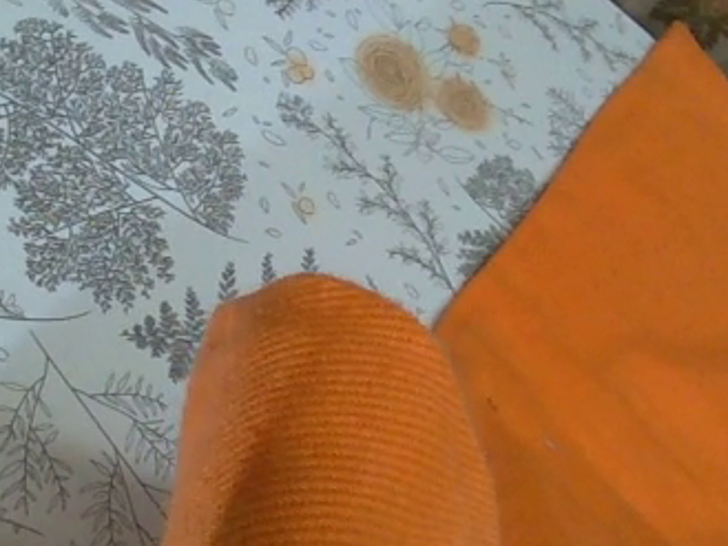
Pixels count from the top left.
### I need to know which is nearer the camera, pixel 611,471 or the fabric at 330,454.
fabric at 330,454

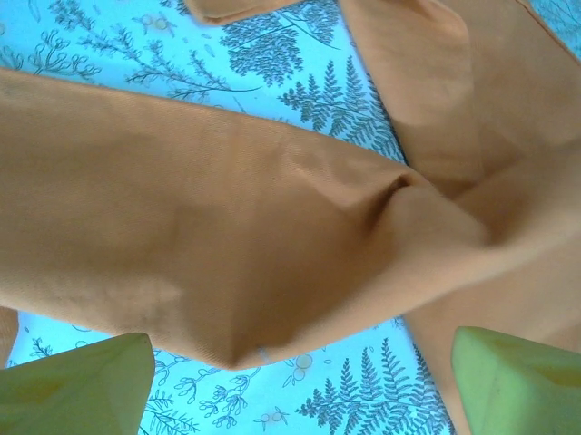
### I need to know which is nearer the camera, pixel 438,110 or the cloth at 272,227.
cloth at 272,227

